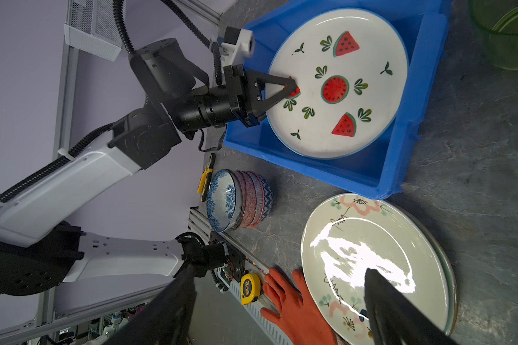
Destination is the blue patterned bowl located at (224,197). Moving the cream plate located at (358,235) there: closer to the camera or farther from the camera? Farther.
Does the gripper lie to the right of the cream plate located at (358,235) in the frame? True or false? False.
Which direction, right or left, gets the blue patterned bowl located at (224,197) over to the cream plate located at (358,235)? Right.
